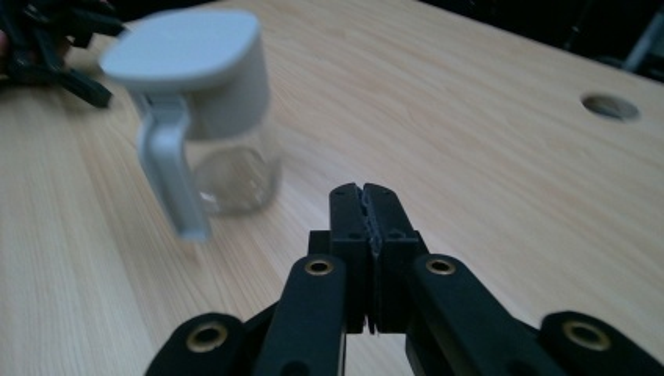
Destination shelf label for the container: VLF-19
<question>At what distance from the camera does the jug at pixel column 204, row 116 appear? Answer in centimetres. Format: JSON</question>
<answer>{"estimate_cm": 17.4}</answer>
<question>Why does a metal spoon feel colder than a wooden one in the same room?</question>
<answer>Metal conducts heat away from your hand faster than wood does.</answer>
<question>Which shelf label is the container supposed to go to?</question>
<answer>Shelf label VLF-19</answer>
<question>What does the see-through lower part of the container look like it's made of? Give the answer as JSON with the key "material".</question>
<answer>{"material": "clear glass or plastic"}</answer>
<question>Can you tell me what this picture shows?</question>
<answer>A black robot gripper points across a light wood-grain table toward a clear container with a pale grey lid and handle, with part of another black gripper at the upper left.</answer>
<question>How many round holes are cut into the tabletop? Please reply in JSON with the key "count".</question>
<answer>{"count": 1}</answer>
